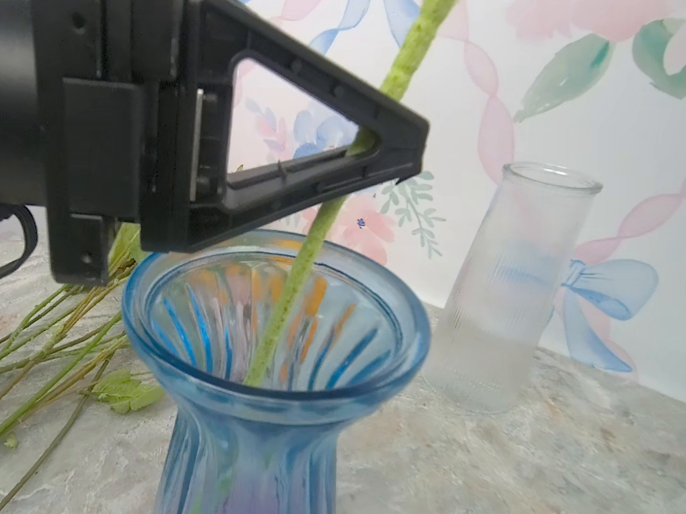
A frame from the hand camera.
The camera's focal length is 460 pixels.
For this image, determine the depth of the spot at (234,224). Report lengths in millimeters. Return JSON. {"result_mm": 133}
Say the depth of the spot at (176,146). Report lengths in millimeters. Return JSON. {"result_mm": 114}
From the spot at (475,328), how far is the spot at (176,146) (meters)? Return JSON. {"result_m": 0.394}
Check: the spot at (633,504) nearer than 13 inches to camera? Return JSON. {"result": false}
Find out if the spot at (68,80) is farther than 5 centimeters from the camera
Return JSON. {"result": true}
